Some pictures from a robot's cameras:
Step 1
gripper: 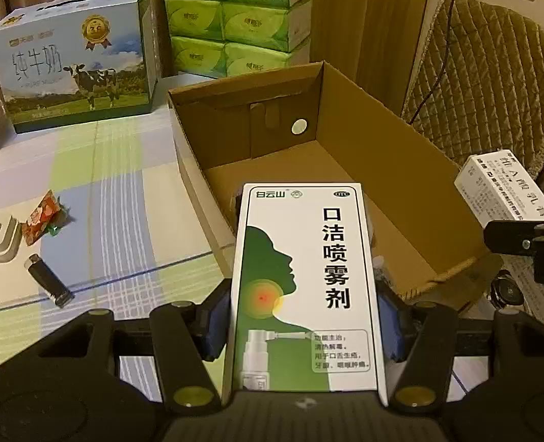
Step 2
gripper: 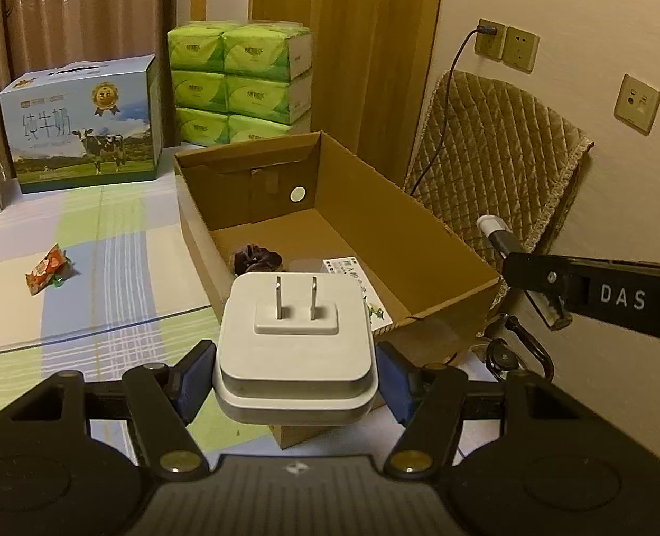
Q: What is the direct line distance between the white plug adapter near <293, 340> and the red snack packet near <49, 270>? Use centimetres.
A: About 43 cm
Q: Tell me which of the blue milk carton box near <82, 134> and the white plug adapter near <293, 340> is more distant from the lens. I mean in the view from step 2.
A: The blue milk carton box
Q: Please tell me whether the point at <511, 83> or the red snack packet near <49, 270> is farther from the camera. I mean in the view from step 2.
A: The point at <511, 83>
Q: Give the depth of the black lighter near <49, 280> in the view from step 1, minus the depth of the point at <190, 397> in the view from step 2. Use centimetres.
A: 26 cm
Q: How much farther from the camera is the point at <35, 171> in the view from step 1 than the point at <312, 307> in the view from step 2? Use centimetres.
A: 36 cm
